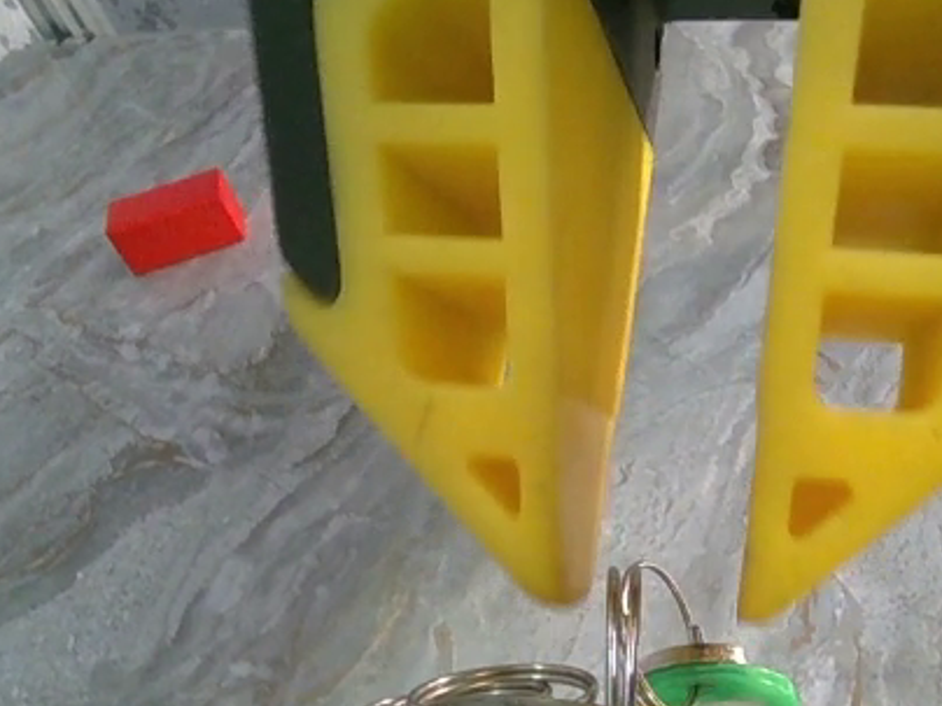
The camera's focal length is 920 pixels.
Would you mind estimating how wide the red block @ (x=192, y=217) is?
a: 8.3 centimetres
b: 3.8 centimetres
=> b
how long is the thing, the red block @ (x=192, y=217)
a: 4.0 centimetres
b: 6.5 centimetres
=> b
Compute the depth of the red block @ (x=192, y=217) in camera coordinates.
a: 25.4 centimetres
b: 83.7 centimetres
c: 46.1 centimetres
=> c
